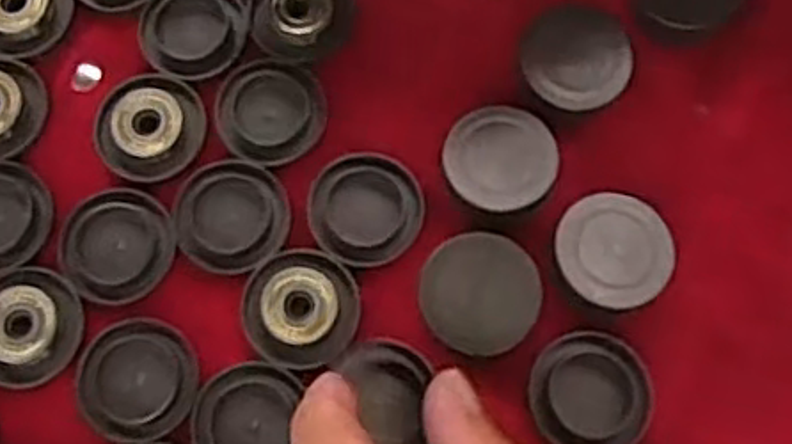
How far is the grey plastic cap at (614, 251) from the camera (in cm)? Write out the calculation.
Edge pixels: (553, 249), (676, 249)
Actual size ~ 3.5 cm
Apparent size = 676 - 553 = 123 px
Focal length ~ 1020 px
Depth = focal length * actual size / apparent size = 1020 * 3.5 / 123 = 29.0 cm
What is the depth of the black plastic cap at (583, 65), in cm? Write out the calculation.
Edge pixels: (517, 58), (635, 59)
Actual size ~ 3.5 cm
Apparent size = sqrt((635 - 517)**2 + (59 - 58)**2) = 118 px
Depth = focal length * actual size / apparent size = 1020 * 3.5 / 118 = 30.3 cm
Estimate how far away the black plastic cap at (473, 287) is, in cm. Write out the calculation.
Edge pixels: (481, 231), (481, 358)
Actual size ~ 3.5 cm
Apparent size = 358 - 231 = 127 px
Depth = focal length * actual size / apparent size = 1020 * 3.5 / 127 = 28.1 cm
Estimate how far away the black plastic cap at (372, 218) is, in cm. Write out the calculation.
Edge pixels: (306, 209), (425, 209)
Actual size ~ 3.4 cm
Apparent size = 425 - 306 = 119 px
Depth = focal length * actual size / apparent size = 1020 * 3.4 / 119 = 29.1 cm
